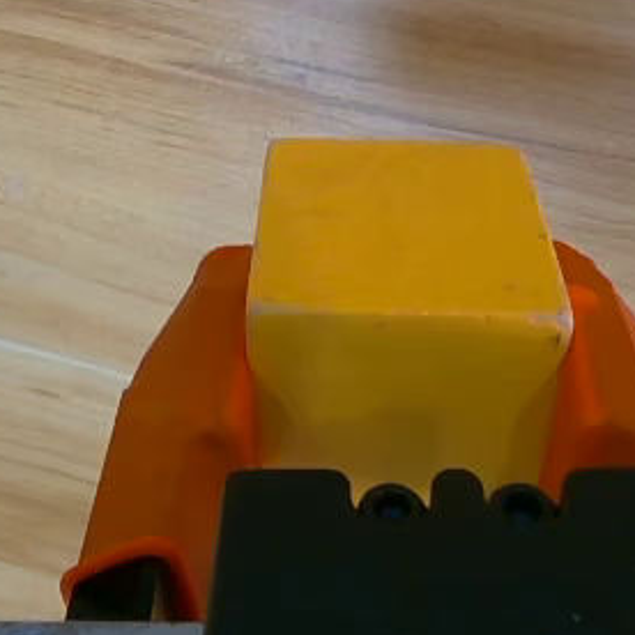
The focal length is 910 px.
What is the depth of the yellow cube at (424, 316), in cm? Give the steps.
Real size ≈ 4.1 cm
Endpoints: (249, 316), (571, 316)
Size in the image = 571 - 249 = 322 px
Depth = focal length · real size / size in the image = 910 · 4.1 / 322 = 11.6 cm
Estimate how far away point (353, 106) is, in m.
0.218
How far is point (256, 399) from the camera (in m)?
0.120
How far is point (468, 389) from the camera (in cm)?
11.9
